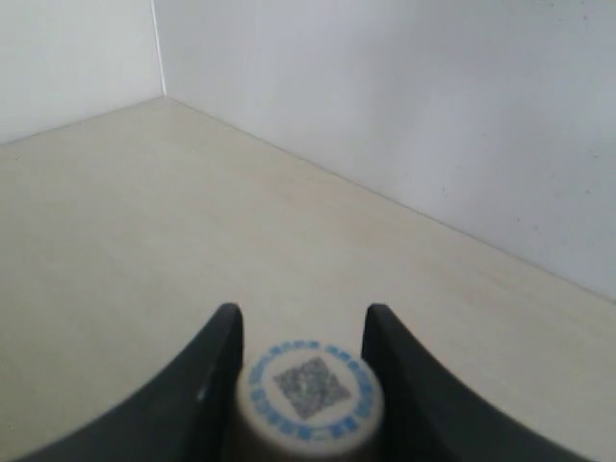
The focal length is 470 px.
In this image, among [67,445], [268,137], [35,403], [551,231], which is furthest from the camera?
[268,137]

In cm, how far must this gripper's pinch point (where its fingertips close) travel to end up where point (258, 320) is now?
34.3

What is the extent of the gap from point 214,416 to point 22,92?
773mm

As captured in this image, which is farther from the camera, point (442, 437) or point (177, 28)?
point (177, 28)

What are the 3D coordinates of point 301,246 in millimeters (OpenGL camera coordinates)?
(-6, -41, -550)

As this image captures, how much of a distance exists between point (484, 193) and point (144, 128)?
0.566 metres

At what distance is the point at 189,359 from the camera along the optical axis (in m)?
0.089

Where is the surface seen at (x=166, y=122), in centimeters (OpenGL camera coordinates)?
(-24.9, 15.8, -84.4)

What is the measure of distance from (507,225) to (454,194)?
7.0 centimetres

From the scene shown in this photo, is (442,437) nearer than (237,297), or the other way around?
(442,437)

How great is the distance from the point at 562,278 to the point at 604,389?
14.8 centimetres

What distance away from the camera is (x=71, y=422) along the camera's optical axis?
360mm

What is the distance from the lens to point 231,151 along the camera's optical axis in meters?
0.758

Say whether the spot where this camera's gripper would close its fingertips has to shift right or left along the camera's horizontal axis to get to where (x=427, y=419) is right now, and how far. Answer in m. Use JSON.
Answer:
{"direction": "right", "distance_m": 0.019}

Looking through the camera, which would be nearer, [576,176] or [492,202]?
[576,176]

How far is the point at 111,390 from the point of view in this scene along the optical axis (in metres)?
0.384

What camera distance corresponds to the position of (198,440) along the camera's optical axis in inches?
2.91

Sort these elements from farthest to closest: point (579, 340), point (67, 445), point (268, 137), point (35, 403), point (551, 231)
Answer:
point (268, 137)
point (551, 231)
point (579, 340)
point (35, 403)
point (67, 445)

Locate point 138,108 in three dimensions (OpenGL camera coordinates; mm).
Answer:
(-317, 195, -895)

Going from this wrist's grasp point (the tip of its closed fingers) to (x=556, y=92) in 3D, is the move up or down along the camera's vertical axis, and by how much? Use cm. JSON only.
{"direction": "up", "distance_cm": 14.6}

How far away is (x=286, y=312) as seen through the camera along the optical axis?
0.464 metres

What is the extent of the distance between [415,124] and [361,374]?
50.8 cm

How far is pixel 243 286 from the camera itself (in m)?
0.490

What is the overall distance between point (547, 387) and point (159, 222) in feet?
1.452

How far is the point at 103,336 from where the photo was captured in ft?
1.404

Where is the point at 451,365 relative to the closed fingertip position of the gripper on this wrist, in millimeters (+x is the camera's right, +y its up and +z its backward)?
(129, -104, -303)

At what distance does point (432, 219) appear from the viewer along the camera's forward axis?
616mm
